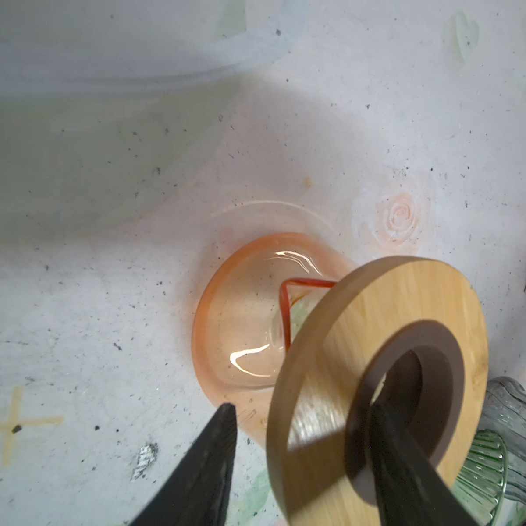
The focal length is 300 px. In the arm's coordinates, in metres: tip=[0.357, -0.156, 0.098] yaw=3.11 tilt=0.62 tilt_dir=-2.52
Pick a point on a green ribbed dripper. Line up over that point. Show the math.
Green ribbed dripper: pixel (478, 488)
Going straight down, the gripper lands at: (302, 424)
Gap right in the picture: about 0.150 m
Gap up in the picture: about -0.108 m
Picture right, in the arm's axes = (cos(yaw), sin(yaw)) = (cos(3.11), sin(3.11)) = (-1.000, 0.032)
Picture up, in the arm's axes = (-sin(yaw), cos(yaw)) = (-0.032, -1.000)
Move = gap right * picture right + gap up * picture up = 0.150 * (-1.000, 0.032) + (-0.108) * (-0.032, -1.000) = (-0.147, 0.113) m
Goal = tip + move = (0.357, -0.156) + (-0.147, 0.113) = (0.210, -0.043) m
Length of the move = sqrt((-0.147)^2 + 0.113^2) = 0.185 m
Already lined up (within 0.02 m)? 0.185 >= 0.02, so no
